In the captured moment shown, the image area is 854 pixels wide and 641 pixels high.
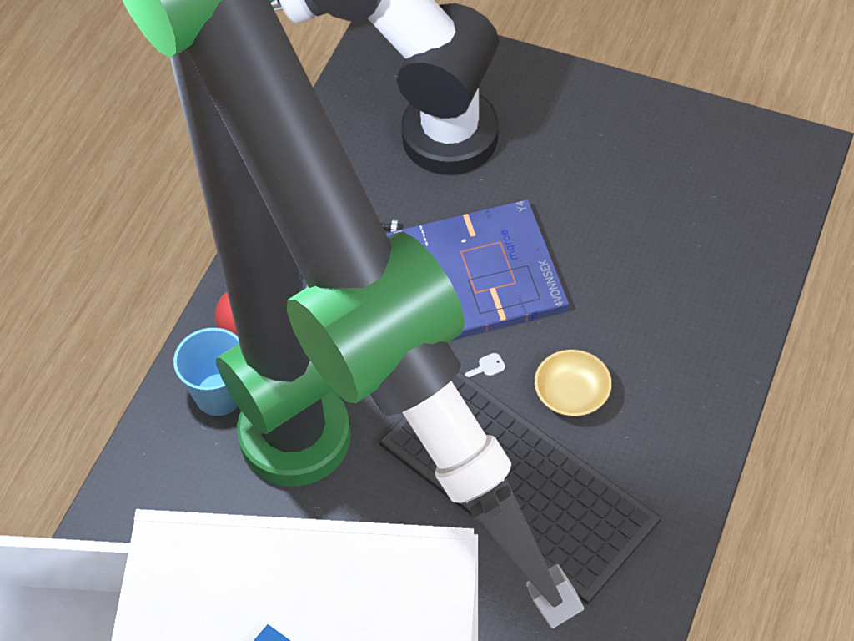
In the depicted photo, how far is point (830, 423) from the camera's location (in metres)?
2.67

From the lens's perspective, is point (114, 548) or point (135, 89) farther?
point (135, 89)

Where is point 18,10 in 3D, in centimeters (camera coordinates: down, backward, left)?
(-64.1, -325.0, 84.5)

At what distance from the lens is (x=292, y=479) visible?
1.75 meters

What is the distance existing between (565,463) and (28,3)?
197.0 centimetres

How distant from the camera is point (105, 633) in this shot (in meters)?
1.30

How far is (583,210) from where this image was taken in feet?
6.48

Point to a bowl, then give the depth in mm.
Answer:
(573, 382), 1833 mm

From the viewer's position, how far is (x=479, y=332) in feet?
6.16

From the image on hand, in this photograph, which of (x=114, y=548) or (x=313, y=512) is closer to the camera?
(x=114, y=548)

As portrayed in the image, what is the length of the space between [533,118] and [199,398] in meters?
0.60

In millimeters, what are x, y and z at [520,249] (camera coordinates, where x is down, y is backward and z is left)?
(-87, -1925, -115)

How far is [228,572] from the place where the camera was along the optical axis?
1209mm

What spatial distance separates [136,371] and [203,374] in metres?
0.95

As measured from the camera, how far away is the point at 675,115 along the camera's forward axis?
2055 millimetres

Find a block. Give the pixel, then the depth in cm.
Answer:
[565, 594], 128.8 cm

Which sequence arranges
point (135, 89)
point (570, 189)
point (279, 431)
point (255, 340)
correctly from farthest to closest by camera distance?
point (135, 89), point (570, 189), point (279, 431), point (255, 340)

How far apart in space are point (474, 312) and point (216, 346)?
308mm

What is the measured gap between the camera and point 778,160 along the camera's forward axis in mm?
2009
